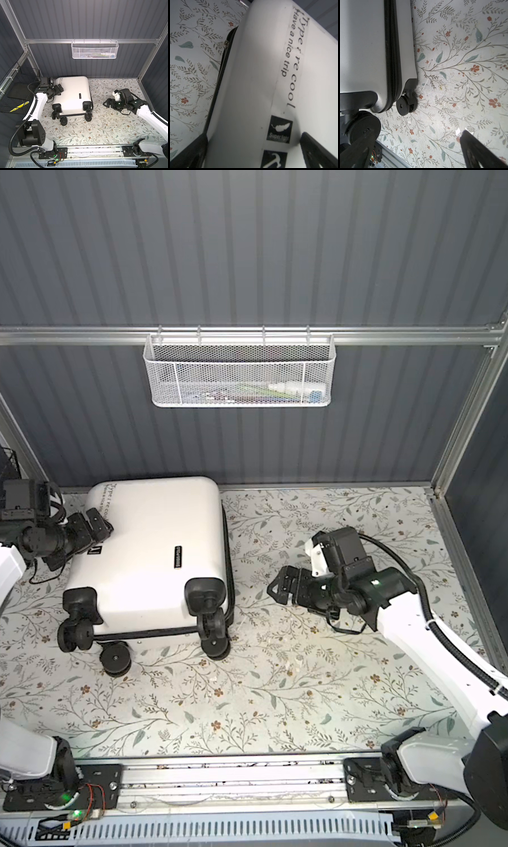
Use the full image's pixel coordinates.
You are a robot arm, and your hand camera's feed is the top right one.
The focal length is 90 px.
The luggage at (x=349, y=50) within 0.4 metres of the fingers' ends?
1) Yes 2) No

1

